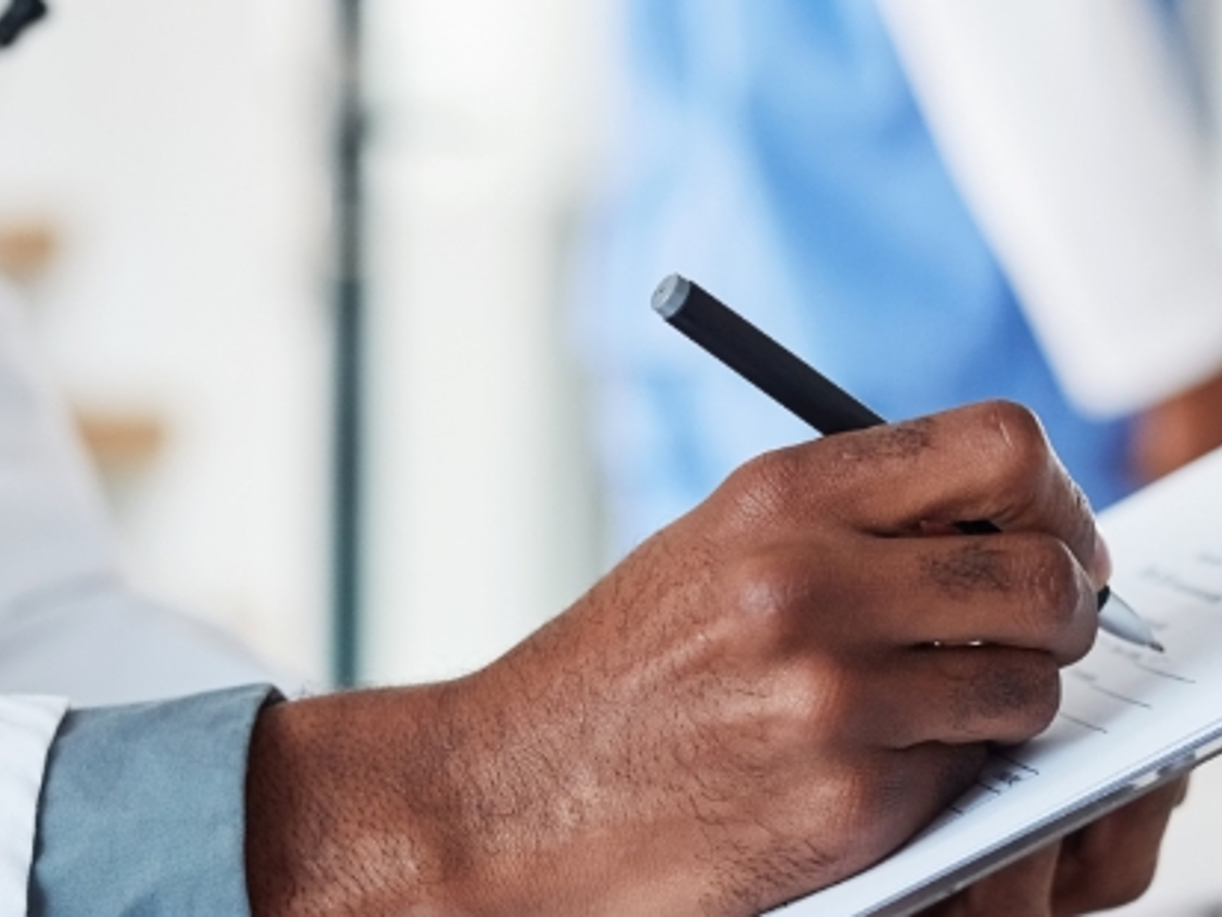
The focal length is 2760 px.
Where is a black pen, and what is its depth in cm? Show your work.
Location: (818, 400)
Opposite edges: (664, 288), (1161, 649)
Size in pixels = sqrt((1161 - 664)**2 + (649 - 288)**2) = 614 px
True size ~ 13.1 cm
Distance from the camera = focal length * true size / size in pixels = 2760 * 13.1 / 614 = 58.9 cm
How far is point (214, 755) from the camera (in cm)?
60.2
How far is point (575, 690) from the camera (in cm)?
58.4
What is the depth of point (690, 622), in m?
0.57
